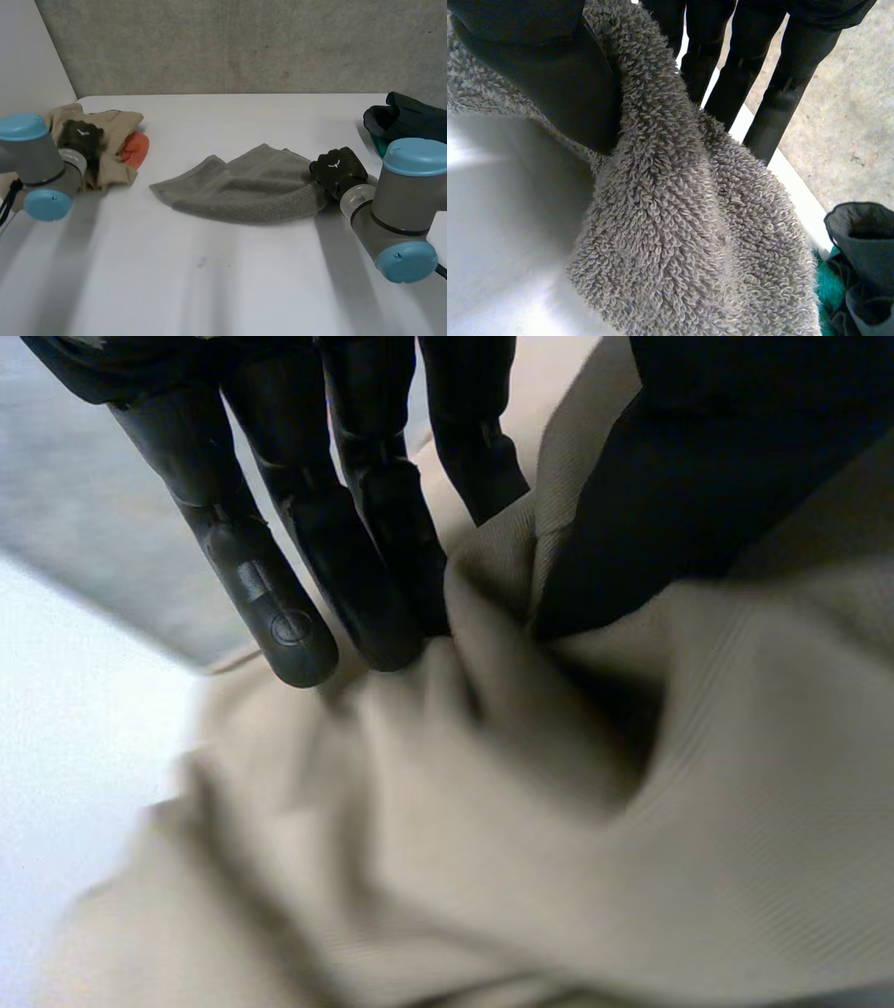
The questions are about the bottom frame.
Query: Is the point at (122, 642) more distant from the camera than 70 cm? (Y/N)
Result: N
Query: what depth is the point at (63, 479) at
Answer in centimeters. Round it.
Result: 45 cm
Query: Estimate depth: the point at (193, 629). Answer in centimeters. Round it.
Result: 51 cm
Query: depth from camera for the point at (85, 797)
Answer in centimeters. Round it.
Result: 34 cm
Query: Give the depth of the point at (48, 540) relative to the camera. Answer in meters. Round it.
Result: 0.46 m
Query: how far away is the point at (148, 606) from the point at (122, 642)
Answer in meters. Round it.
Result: 0.05 m
